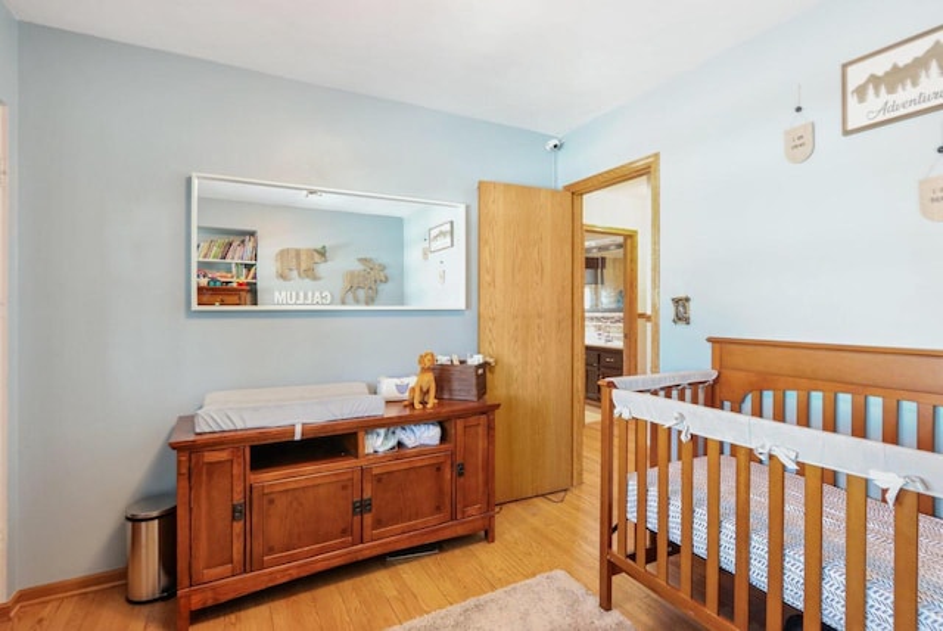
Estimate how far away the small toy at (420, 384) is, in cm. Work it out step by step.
Edges: (431, 351), (418, 409)
Physical span ≈ 29.6 cm
Span in pixels = √((431 - 418)² + (409 - 351)²) = 59 px
Focal length ≈ 450 px
Depth = focal length · physical span / span in pixels = 450 · 29.6 / 59 = 225.8 cm
